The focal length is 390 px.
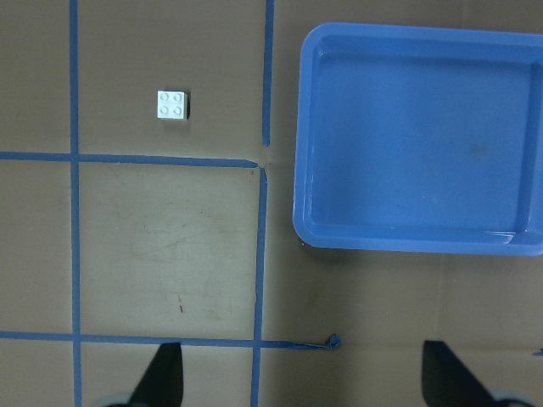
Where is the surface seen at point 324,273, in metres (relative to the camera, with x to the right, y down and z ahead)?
(0.067, 0.090, 0.519)

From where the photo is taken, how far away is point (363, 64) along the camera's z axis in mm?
490

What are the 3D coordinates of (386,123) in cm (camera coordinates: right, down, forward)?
(14.3, -10.4, 49.9)

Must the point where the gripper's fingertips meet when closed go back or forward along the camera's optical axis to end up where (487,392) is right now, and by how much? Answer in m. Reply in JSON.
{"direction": "back", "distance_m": 0.047}

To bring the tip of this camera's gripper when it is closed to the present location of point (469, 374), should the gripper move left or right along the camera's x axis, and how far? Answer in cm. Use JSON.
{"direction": "right", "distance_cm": 4.7}

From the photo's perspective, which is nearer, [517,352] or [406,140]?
[406,140]

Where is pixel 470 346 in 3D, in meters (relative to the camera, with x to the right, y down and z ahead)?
(0.266, 0.192, 0.532)

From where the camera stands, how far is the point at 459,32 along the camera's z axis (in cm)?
45.4

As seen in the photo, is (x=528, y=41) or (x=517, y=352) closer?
(x=528, y=41)

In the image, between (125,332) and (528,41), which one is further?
(125,332)

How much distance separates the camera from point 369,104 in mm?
496

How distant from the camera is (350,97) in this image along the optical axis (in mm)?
495

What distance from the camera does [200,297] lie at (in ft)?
1.708

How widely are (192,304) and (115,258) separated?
0.383ft

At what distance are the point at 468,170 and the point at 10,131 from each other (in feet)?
1.919

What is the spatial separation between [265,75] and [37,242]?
36.5cm

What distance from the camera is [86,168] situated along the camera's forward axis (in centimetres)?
50.1

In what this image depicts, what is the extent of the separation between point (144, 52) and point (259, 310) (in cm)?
36.1

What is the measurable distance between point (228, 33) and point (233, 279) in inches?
12.28

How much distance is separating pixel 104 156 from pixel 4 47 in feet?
0.589

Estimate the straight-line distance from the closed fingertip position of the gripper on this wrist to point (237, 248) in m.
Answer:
0.359

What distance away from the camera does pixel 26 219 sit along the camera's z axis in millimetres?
507

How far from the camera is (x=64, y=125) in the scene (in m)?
0.495

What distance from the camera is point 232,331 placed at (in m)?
0.526

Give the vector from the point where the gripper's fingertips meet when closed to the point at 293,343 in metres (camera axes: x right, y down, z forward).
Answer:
(0.015, 0.129, 0.368)
